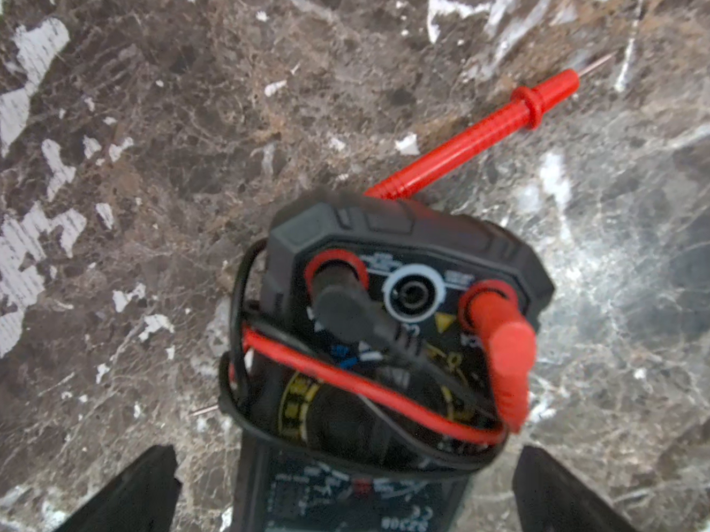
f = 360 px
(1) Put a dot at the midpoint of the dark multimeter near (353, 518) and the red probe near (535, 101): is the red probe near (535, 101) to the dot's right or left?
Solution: Right.
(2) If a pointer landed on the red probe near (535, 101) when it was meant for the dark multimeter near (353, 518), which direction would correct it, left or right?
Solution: Left.
